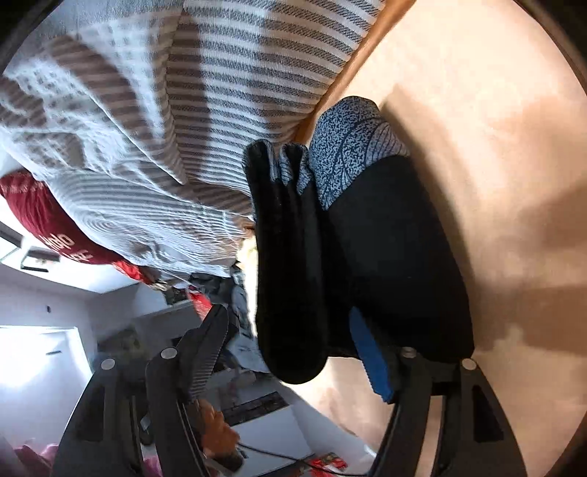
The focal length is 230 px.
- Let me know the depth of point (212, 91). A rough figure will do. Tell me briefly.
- Around 13 cm.
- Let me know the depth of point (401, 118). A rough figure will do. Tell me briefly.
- Around 10 cm.
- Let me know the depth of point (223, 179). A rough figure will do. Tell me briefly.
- Around 27 cm.
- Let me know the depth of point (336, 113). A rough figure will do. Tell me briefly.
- Around 12 cm.
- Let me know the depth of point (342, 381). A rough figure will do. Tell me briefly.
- Around 25 cm.
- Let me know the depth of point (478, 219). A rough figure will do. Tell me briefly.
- Around 7 cm.
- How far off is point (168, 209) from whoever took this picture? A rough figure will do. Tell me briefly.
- Maybe 38 cm.
